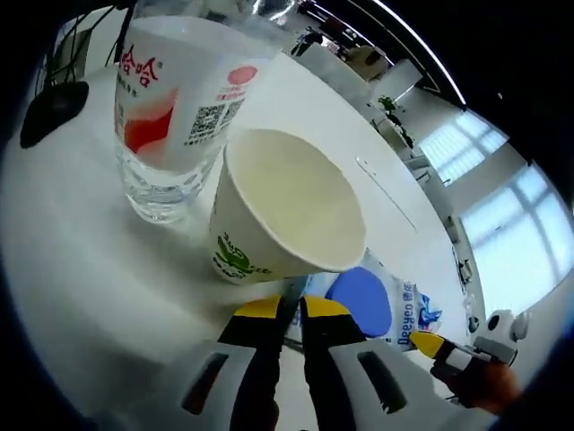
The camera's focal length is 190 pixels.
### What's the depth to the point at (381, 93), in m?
4.451 m

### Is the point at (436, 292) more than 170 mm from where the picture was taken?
yep

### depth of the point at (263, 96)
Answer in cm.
27.5 cm

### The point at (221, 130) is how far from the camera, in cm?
6.7 cm

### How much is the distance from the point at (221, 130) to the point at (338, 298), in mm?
148 mm

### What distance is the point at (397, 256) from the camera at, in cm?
28.9 cm

